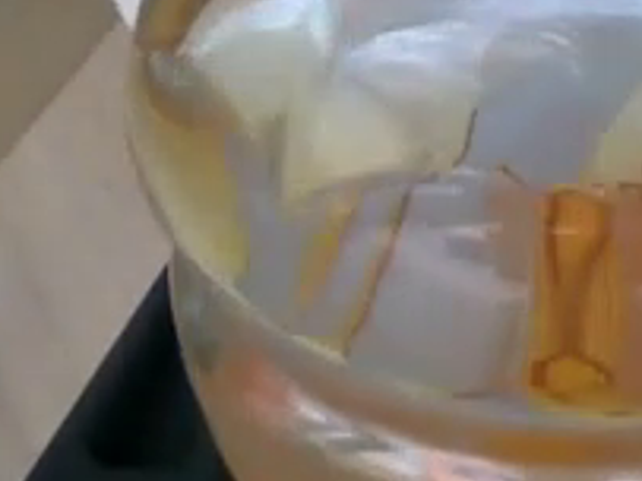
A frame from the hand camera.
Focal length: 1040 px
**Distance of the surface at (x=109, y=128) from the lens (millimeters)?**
The camera is 1202 mm from the surface at (x=109, y=128).

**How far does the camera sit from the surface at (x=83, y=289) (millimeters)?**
That's 1201 mm.

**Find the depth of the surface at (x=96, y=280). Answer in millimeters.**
Approximately 1190 mm.

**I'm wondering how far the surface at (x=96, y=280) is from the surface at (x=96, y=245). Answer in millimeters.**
The distance is about 38 mm.

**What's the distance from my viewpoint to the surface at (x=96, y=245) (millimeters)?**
Roughly 1196 mm from the viewpoint.

